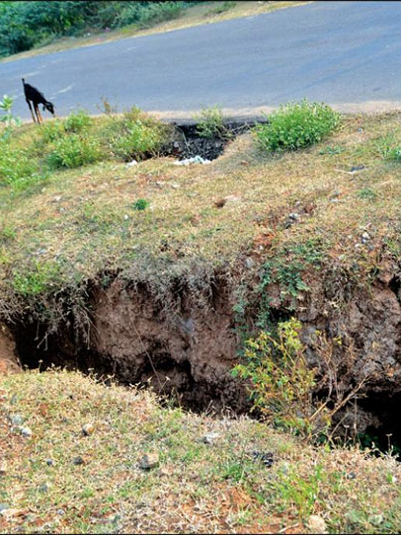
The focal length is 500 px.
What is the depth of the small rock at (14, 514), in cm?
214.6
